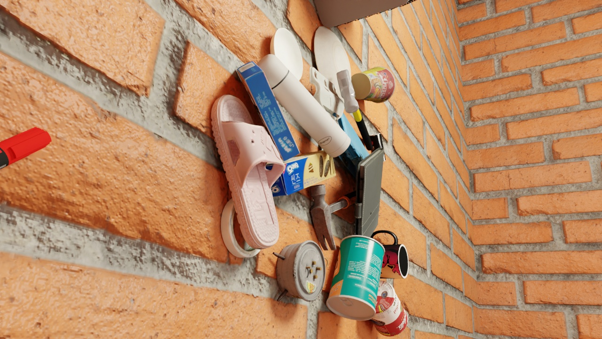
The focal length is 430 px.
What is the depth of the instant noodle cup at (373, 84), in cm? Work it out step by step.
Edges: (352, 84), (394, 84)
Physical span across the view ≈ 11.4 cm
Apparent span = 394 - 352 = 42 px
Depth = focal length · physical span / apparent span = 430 · 11.4 / 42 = 116.7 cm
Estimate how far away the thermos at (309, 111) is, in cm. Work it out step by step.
Edges: (260, 59), (343, 151)
Physical span across the view ≈ 22.5 cm
Apparent span = √((343 - 260)² + (151 - 59)²) = 124 px
Depth = focal length · physical span / apparent span = 430 · 22.5 / 124 = 78.0 cm
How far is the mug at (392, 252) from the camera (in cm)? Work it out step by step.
Edges: (385, 230), (397, 278)
Physical span across the view ≈ 12.2 cm
Apparent span = √((397 - 385)² + (278 - 230)²) = 49 px
Depth = focal length · physical span / apparent span = 430 · 12.2 / 49 = 107.1 cm
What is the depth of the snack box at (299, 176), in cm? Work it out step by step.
Edges: (270, 188), (334, 164)
Physical span across the view ≈ 12.5 cm
Apparent span = √((334 - 270)² + (188 - 164)²) = 68 px
Depth = focal length · physical span / apparent span = 430 · 12.5 / 68 = 79.0 cm
